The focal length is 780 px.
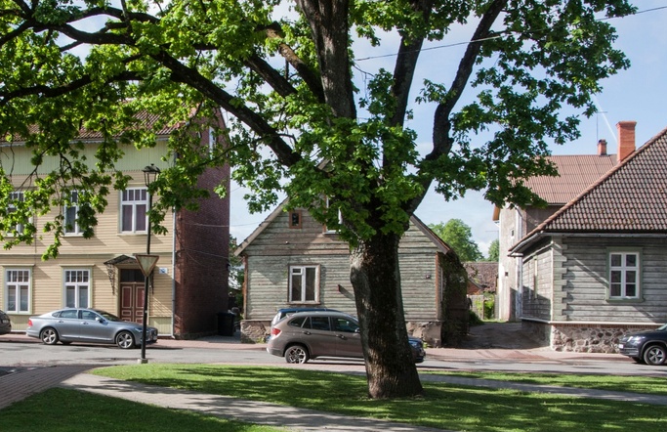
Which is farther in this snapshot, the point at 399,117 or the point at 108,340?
the point at 108,340

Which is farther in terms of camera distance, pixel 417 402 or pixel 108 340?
pixel 108 340

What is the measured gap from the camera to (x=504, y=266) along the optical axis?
5614 centimetres

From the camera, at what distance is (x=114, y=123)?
16.7 meters

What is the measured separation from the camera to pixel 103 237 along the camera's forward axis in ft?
113

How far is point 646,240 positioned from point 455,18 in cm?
1664

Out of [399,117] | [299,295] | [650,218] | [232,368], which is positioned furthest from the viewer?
[299,295]

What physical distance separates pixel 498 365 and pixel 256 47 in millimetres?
13249

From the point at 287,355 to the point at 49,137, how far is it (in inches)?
387

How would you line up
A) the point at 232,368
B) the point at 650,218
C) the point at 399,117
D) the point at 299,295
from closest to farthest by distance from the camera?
the point at 399,117
the point at 232,368
the point at 650,218
the point at 299,295

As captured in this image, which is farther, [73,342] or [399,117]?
[73,342]

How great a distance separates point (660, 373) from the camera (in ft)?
70.1

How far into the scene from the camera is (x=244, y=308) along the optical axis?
33808 millimetres

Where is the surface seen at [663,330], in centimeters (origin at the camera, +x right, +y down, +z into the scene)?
(1047, 364, 2478)

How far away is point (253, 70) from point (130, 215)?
20385 millimetres

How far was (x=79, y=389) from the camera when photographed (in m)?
14.0

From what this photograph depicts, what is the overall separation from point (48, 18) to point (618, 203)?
22.2 metres

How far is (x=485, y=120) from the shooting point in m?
13.4

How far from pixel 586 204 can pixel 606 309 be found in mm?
3903

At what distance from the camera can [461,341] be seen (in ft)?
113

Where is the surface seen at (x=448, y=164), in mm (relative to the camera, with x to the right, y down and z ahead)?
(1861, -828, 12559)

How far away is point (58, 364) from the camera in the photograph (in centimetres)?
2116

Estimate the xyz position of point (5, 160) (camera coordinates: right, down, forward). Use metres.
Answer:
(-15.45, -2.60, 36.46)
